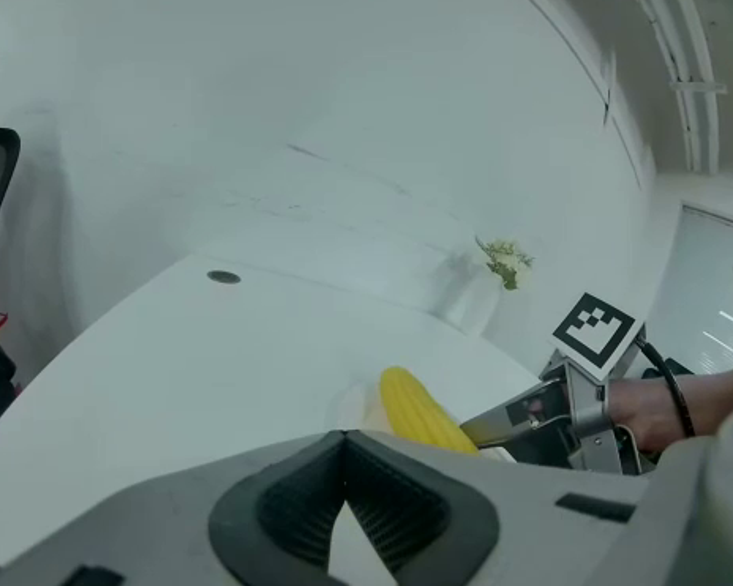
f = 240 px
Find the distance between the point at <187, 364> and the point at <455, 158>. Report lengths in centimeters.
Approx. 81.4 cm
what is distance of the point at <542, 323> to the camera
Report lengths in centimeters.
Approx. 113.4 cm
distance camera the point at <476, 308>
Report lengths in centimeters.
Approx. 74.0 cm
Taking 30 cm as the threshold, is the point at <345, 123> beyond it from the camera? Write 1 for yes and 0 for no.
1
